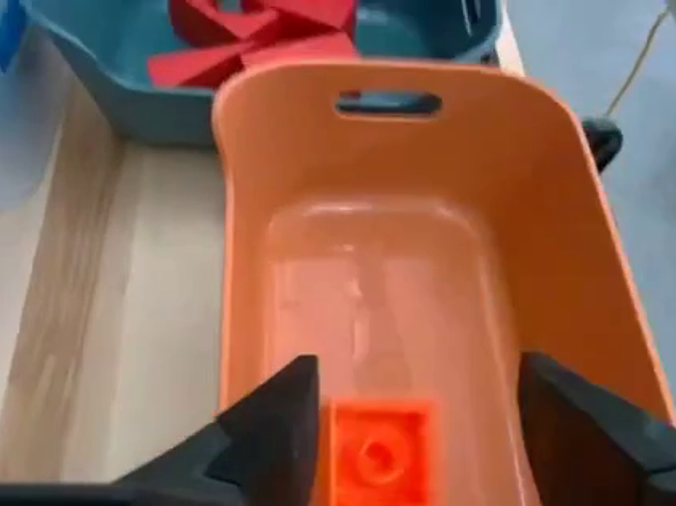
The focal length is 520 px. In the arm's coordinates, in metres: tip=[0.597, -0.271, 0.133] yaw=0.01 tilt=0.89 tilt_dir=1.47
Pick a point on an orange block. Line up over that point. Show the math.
Orange block: pixel (380, 458)
Spot straight below the gripper: (348, 483)
Offset right in the picture: about 0.007 m
Offset up in the picture: about 0.002 m
Picture right, in the arm's axes = (cos(yaw), sin(yaw)) = (cos(0.01), sin(0.01)) = (1.000, 0.010)
Picture up, in the arm's axes = (-sin(yaw), cos(yaw)) = (-0.010, 1.000)
Move = offset right * picture right + offset up * picture up = 0.007 * (1.000, 0.010) + 0.002 * (-0.010, 1.000) = (0.007, 0.002) m
Goal = tip + move = (0.597, -0.271) + (0.007, 0.002) = (0.604, -0.269) m
Distance to move = sqrt(0.007^2 + 0.002^2) = 0.007 m
Lined up to begin with (within 0.02 m)? 0.007 < 0.02, so yes
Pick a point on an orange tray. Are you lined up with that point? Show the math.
Orange tray: pixel (569, 273)
Spot straight below the gripper: (348, 483)
Offset right in the picture: about 0.081 m
Offset up in the picture: about 0.072 m
Picture right, in the arm's axes = (cos(yaw), sin(yaw)) = (cos(0.01), sin(0.01)) = (1.000, 0.010)
Picture up, in the arm's axes = (-sin(yaw), cos(yaw)) = (-0.010, 1.000)
Move = offset right * picture right + offset up * picture up = 0.081 * (1.000, 0.010) + 0.072 * (-0.010, 1.000) = (0.080, 0.073) m
Goal = tip + move = (0.597, -0.271) + (0.080, 0.073) = (0.677, -0.198) m
Distance to move = sqrt(0.080^2 + 0.073^2) = 0.108 m
Lined up (within 0.02 m)? 0.108 >= 0.02, so no
